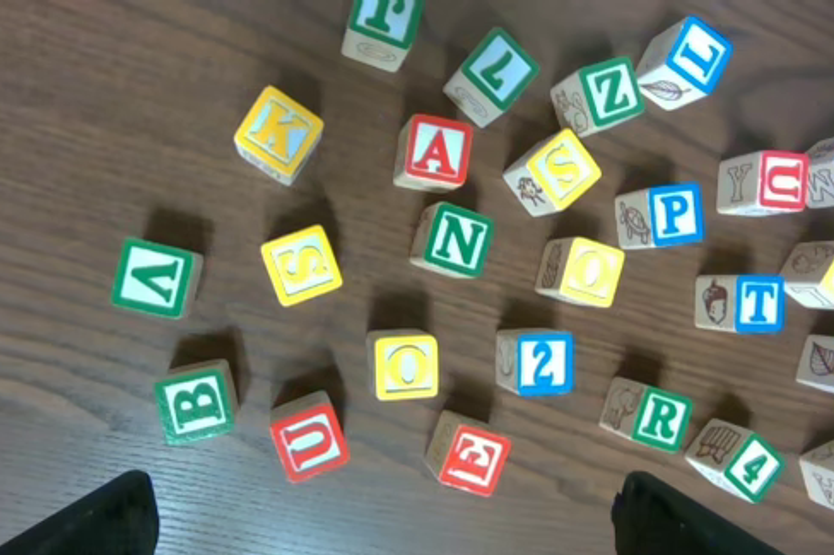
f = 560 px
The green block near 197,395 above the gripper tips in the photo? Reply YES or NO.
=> YES.
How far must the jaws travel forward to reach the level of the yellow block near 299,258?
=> Roughly 16.5cm ahead of the tips.
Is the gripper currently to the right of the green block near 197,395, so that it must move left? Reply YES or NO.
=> YES.
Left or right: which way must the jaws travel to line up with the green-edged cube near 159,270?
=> From what I can see, left.
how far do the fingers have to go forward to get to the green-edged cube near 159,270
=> About 15.3cm, forward only.
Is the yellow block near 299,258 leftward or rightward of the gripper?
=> Left for the yellow block near 299,258.
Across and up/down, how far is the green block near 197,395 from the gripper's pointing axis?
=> It's 8.2cm left and 7.1cm down in the gripper's frame.
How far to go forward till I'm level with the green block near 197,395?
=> 13.4cm forward.
